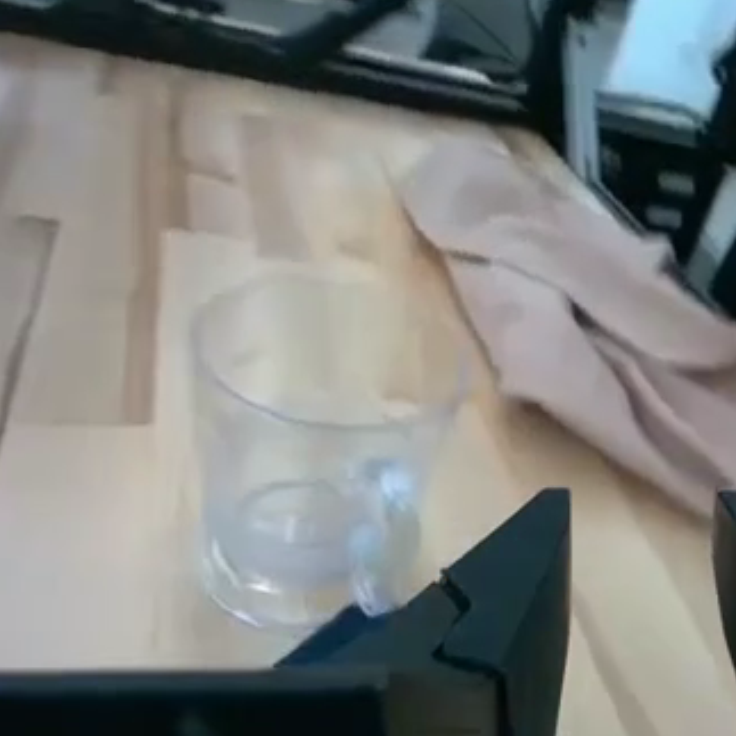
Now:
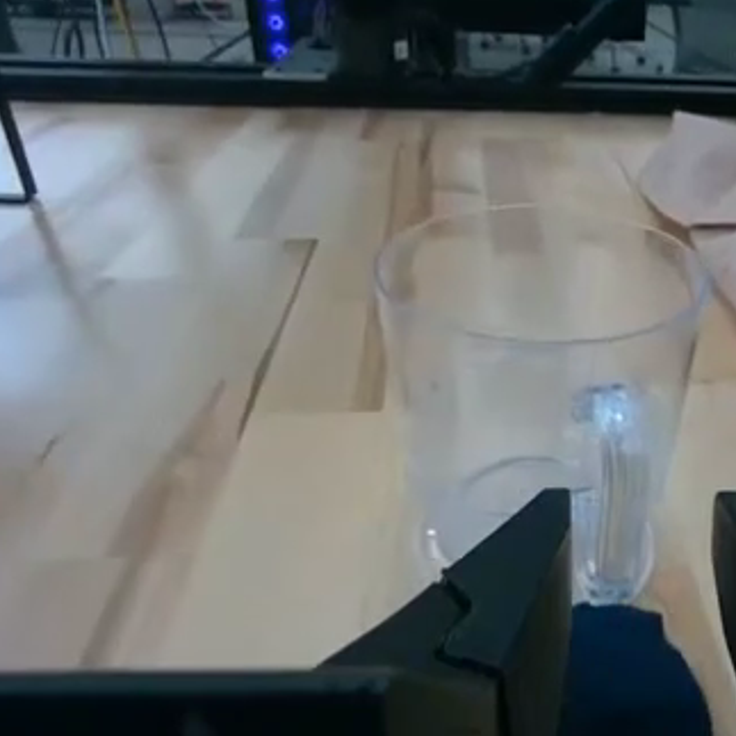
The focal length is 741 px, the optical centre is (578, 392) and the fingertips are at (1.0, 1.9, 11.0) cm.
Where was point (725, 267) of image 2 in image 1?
[475, 299]
